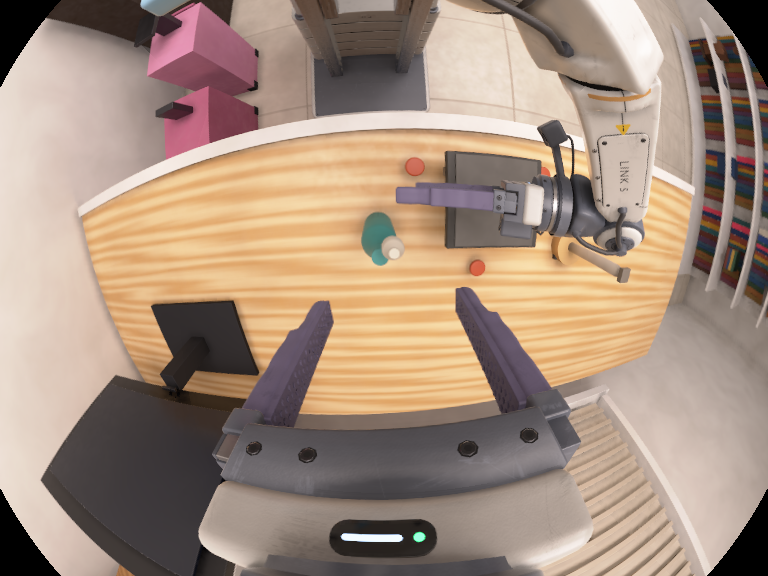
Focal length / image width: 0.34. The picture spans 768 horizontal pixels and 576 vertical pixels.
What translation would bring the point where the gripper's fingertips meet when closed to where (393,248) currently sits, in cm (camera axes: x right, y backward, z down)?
(0.7, -17.0, -6.3)

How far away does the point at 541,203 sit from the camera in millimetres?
209

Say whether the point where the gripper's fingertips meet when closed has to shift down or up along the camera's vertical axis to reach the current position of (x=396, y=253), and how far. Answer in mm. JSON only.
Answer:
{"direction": "up", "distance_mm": 57}

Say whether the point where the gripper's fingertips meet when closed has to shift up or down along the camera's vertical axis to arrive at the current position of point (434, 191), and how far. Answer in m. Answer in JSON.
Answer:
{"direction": "up", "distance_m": 0.104}

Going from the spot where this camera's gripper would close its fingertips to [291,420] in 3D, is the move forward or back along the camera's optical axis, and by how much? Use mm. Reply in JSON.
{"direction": "back", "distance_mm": 78}

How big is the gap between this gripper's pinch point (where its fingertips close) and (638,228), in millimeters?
265

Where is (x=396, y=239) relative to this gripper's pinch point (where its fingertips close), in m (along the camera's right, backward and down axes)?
(0.011, -0.183, -0.078)

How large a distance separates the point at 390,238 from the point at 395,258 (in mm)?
31

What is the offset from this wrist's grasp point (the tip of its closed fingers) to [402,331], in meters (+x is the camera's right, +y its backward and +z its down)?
(0.047, -0.568, 0.112)

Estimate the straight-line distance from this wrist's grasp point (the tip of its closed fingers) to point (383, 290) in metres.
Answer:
0.512

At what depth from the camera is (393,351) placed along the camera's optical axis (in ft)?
2.509

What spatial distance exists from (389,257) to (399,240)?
0.027 meters

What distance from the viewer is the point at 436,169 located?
1.823ft

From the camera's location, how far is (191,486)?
0.294 m

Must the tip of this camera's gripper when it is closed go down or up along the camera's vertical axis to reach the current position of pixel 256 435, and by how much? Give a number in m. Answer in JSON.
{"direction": "down", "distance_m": 0.028}

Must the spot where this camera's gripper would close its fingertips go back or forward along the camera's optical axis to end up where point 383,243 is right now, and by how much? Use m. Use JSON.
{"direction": "forward", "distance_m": 0.187}

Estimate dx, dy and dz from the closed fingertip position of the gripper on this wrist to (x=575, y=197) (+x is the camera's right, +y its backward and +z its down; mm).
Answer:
(187, -34, -103)

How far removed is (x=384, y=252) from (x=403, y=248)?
26 millimetres

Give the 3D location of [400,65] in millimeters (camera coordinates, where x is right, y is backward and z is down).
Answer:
(71, -836, -958)

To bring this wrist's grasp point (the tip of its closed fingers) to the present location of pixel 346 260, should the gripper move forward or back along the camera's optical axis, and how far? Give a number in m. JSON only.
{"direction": "forward", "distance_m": 0.474}
